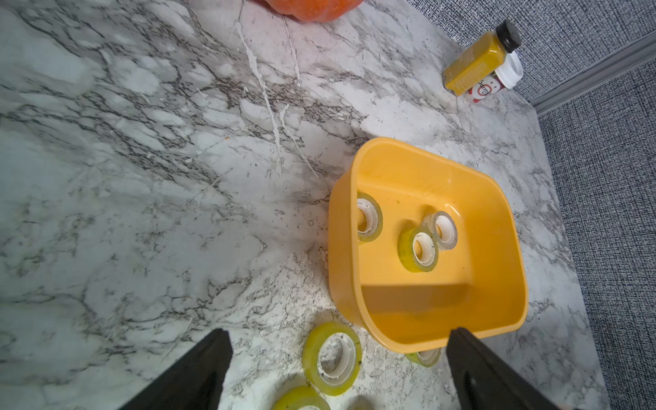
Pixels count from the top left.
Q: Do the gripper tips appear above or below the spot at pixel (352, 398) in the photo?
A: Above
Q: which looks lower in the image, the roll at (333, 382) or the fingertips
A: The roll at (333, 382)
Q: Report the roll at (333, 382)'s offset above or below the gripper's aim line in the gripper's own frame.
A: 10.3 cm down
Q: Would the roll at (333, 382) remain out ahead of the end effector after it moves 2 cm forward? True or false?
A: True
